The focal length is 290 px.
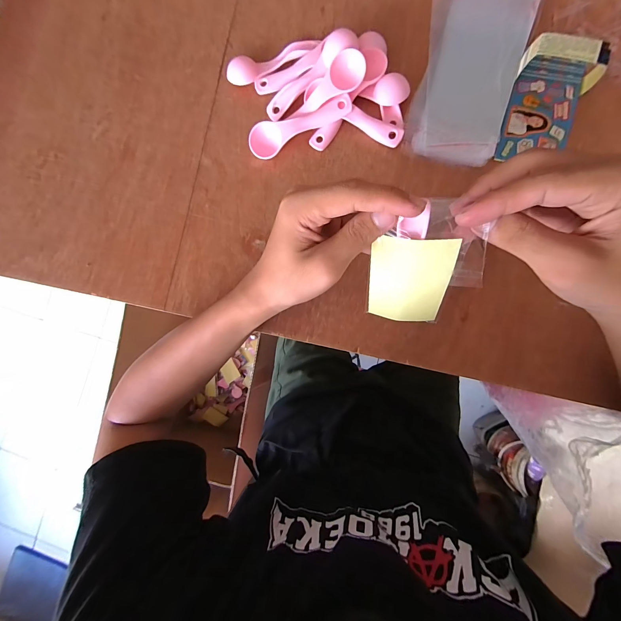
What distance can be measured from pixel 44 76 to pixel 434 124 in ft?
1.65

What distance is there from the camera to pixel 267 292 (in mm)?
221

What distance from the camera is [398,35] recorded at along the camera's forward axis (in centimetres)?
32.6

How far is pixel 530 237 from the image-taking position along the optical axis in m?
0.17

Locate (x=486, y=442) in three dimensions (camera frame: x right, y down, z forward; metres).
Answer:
(0.660, 0.497, 1.084)

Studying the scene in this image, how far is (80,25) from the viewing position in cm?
38.9

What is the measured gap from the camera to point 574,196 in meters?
0.15

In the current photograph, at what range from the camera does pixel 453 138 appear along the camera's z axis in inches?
11.89

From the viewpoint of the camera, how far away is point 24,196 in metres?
0.36

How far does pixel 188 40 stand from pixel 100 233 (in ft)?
0.87

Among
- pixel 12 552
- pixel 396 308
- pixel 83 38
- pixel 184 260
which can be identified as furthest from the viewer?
pixel 12 552

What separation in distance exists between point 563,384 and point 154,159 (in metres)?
0.51

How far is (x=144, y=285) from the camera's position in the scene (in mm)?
335

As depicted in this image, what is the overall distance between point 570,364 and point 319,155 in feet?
1.10

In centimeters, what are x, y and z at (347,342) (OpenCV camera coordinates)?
(3.9, 3.4, 30.5)

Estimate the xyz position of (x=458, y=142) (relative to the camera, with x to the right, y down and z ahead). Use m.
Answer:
(0.153, -0.174, 0.299)

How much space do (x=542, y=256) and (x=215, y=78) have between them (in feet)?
1.31

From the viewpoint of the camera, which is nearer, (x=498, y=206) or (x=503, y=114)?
(x=498, y=206)

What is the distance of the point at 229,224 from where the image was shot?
1.080 ft

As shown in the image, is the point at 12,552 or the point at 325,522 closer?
the point at 325,522

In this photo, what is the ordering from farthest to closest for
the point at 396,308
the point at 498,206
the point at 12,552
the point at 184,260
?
1. the point at 12,552
2. the point at 184,260
3. the point at 396,308
4. the point at 498,206

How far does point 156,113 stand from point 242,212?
186 millimetres
